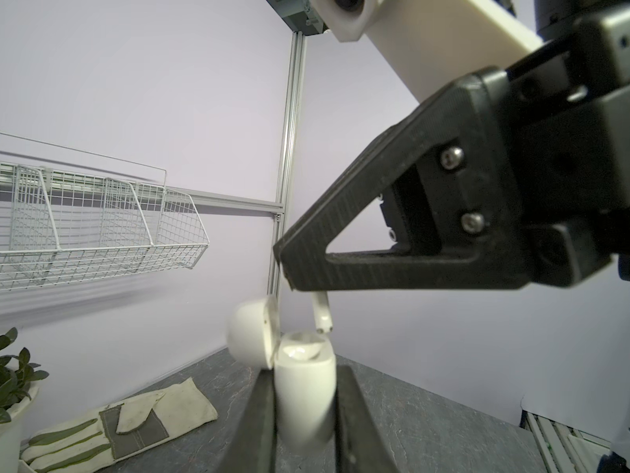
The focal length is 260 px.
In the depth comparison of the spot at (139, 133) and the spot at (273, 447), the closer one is the spot at (273, 447).
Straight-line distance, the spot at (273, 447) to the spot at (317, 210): 0.066 metres.
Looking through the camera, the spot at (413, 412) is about 0.592 metres away.
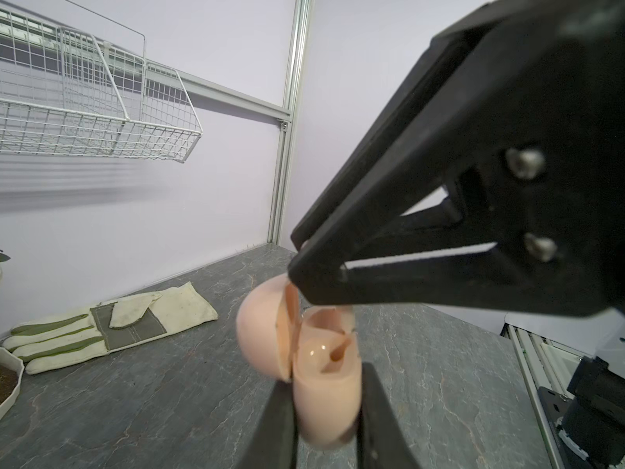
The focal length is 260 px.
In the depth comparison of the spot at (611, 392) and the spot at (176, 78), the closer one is the spot at (611, 392).
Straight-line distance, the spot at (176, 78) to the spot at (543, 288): 0.594 metres.
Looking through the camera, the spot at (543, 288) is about 0.060 metres away.
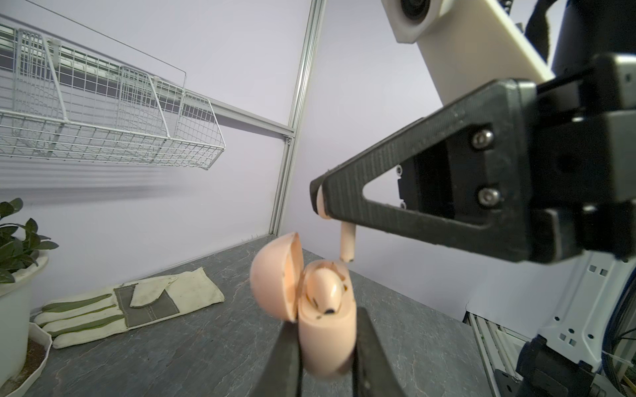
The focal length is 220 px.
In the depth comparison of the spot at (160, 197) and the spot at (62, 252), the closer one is the spot at (62, 252).
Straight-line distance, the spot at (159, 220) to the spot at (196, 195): 0.103 metres.
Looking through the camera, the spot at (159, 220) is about 0.527 metres away.
